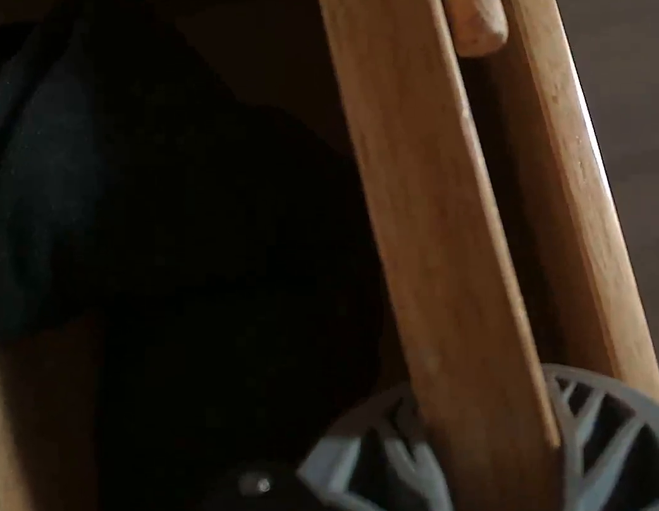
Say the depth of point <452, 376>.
9.3 centimeters

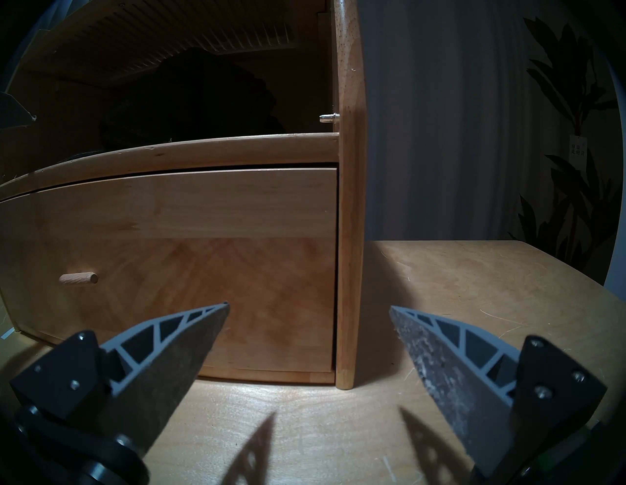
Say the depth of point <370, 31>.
79.3 centimeters

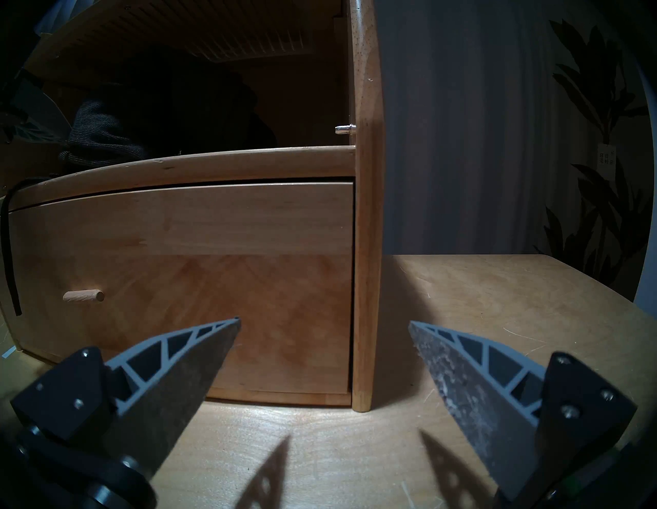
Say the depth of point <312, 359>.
15.6 centimeters

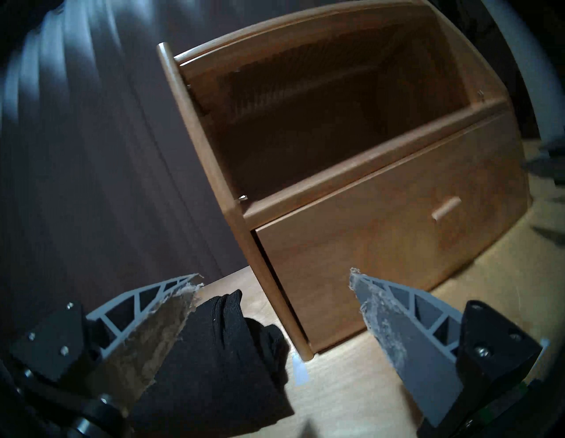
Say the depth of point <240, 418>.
19.2 centimeters

